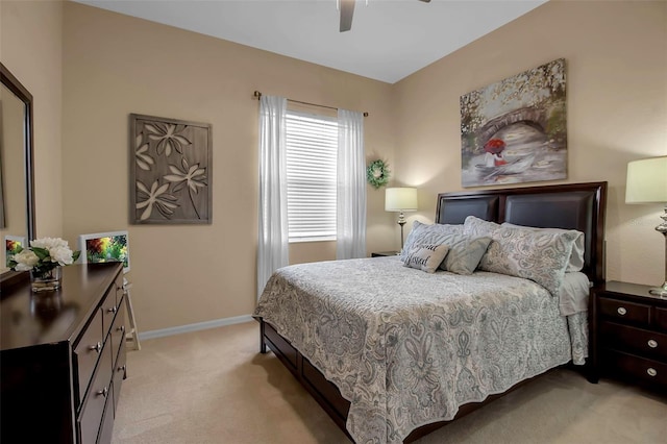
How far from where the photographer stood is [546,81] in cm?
284

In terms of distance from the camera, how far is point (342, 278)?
7.23ft

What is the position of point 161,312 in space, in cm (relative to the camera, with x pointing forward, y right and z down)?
(314, -171, 89)

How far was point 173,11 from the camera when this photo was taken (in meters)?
2.95

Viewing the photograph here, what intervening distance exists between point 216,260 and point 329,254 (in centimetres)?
141

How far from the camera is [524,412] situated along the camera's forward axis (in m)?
1.92

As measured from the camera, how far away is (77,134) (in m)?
2.80

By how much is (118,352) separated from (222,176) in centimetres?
201

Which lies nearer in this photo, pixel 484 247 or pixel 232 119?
pixel 484 247

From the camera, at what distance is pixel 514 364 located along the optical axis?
182 cm

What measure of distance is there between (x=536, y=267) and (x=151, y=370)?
2934 millimetres

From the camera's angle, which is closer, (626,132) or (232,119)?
(626,132)

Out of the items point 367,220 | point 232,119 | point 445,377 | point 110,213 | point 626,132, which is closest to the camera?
point 445,377

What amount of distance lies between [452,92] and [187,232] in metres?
3.37

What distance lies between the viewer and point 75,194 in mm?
2805

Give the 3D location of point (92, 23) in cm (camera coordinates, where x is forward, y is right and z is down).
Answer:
(284, -216, -178)

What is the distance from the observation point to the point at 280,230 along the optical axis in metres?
3.68

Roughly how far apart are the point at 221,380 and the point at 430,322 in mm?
1638

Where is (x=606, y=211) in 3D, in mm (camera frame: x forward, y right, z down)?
(2471, 2122, -85)

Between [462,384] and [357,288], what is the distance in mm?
730

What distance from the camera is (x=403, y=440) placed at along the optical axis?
141 centimetres

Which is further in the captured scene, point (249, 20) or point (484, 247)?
point (249, 20)

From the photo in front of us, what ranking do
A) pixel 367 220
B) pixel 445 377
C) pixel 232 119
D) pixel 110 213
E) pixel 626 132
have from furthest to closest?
pixel 367 220, pixel 232 119, pixel 110 213, pixel 626 132, pixel 445 377
